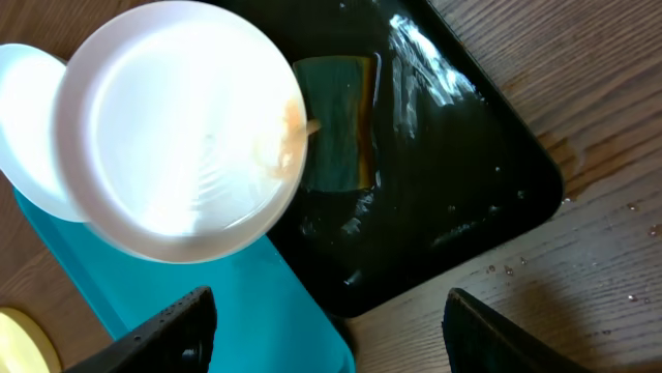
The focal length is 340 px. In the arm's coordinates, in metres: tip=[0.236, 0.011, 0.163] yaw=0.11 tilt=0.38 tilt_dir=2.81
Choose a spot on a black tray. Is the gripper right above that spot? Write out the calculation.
Black tray: pixel (445, 176)
Going straight down, the gripper lands at: (407, 175)
Offset right in the picture ~ 0.026 m
Offset up in the picture ~ 0.001 m
Picture right, in the arm's axes = (cos(yaw), sin(yaw)) = (cos(0.11), sin(0.11)) = (0.994, 0.110)
Picture up, in the arm's axes = (-sin(yaw), cos(yaw)) = (-0.110, 0.994)
Move = offset right * picture right + offset up * picture up = 0.026 * (0.994, 0.110) + 0.001 * (-0.110, 0.994) = (0.026, 0.004) m
Goal = tip + move = (0.236, 0.011) + (0.026, 0.004) = (0.262, 0.015) m
Length of the move = sqrt(0.026**2 + 0.004**2) = 0.026 m
Lined up (within 0.02 m)? 0.026 >= 0.02, so no
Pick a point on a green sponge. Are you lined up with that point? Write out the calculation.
Green sponge: pixel (336, 124)
Going straight down, the gripper lands at: (407, 175)
Offset right in the picture ~ -0.048 m
Offset up in the picture ~ 0.038 m
Picture right, in the arm's axes = (cos(yaw), sin(yaw)) = (cos(0.11), sin(0.11)) = (0.994, 0.110)
Picture up, in the arm's axes = (-sin(yaw), cos(yaw)) = (-0.110, 0.994)
Move = offset right * picture right + offset up * picture up = -0.048 * (0.994, 0.110) + 0.038 * (-0.110, 0.994) = (-0.052, 0.032) m
Goal = tip + move = (0.236, 0.011) + (-0.052, 0.032) = (0.184, 0.043) m
Length of the move = sqrt((-0.052)**2 + 0.032**2) = 0.061 m
Lined up (within 0.02 m)? 0.061 >= 0.02, so no
